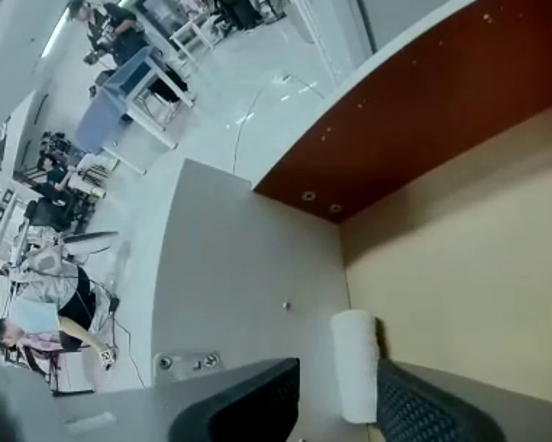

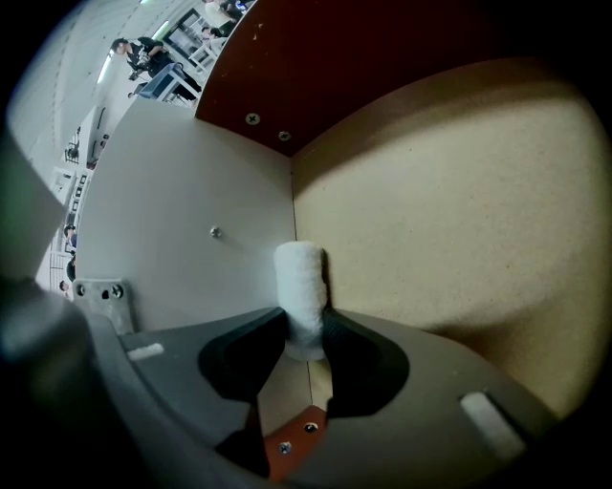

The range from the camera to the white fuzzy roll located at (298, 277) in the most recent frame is 101 mm.
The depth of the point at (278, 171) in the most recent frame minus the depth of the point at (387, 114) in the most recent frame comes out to 55 mm.
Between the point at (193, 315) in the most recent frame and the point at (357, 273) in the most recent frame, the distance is 115 mm.
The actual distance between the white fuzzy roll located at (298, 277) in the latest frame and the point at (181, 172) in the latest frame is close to 120 mm.
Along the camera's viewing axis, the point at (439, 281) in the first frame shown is 122 mm out.
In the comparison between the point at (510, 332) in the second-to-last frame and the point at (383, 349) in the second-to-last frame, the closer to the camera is the point at (510, 332) in the second-to-last frame.
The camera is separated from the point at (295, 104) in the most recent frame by 99 mm.
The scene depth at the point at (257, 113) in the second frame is 112 mm.
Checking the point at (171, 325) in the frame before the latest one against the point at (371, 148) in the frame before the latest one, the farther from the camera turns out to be the point at (371, 148) in the frame before the latest one.
